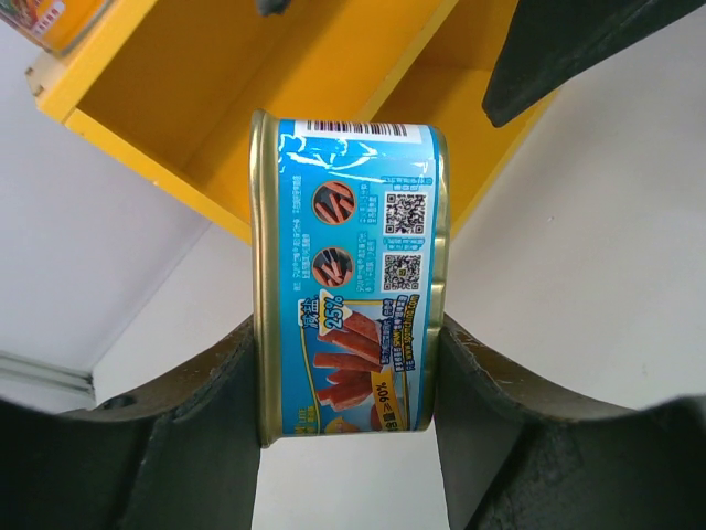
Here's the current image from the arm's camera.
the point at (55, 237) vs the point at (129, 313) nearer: The point at (55, 237)
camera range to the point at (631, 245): 357 mm
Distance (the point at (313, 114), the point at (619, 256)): 287 mm
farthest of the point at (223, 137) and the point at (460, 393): The point at (223, 137)
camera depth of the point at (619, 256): 360 mm
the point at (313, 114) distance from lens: 372 mm
